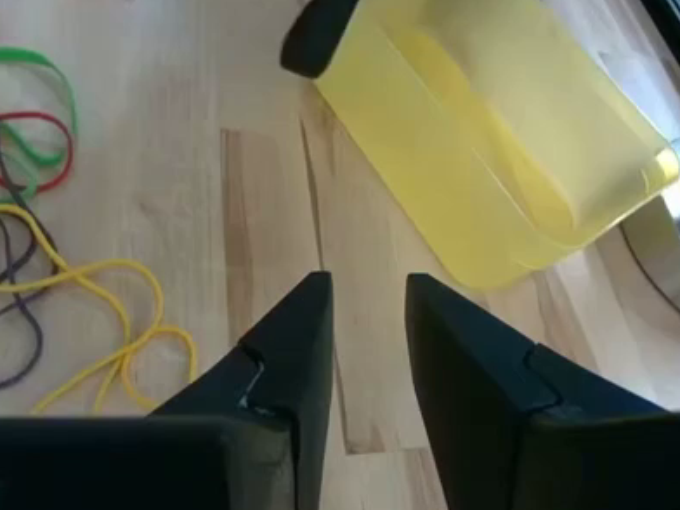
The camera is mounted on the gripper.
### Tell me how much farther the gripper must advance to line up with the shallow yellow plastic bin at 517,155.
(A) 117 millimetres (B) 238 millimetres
(B)

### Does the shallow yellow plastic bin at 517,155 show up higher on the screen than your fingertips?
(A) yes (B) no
(A)

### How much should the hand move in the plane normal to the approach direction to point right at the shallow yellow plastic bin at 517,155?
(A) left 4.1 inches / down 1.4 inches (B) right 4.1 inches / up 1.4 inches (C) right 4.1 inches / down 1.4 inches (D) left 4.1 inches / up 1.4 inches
(C)

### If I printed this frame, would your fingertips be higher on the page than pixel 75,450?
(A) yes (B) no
(A)

